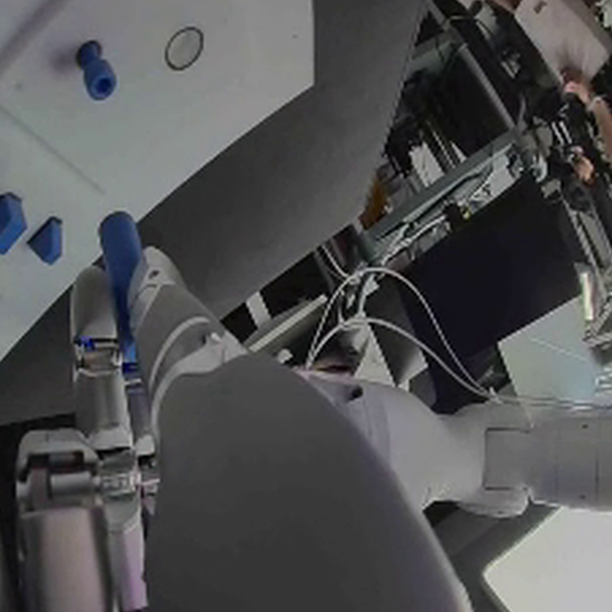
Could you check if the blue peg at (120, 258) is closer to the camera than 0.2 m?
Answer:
yep
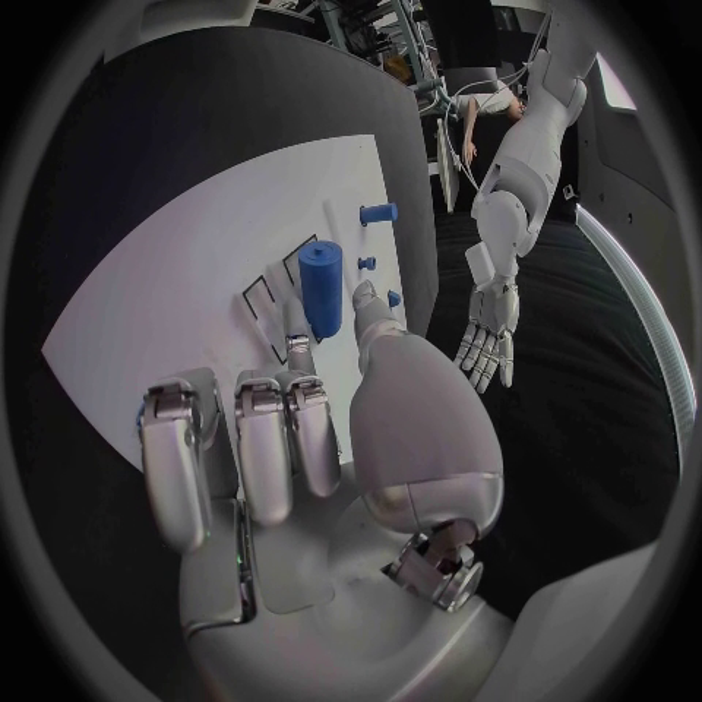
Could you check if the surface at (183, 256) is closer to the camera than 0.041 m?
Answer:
nope
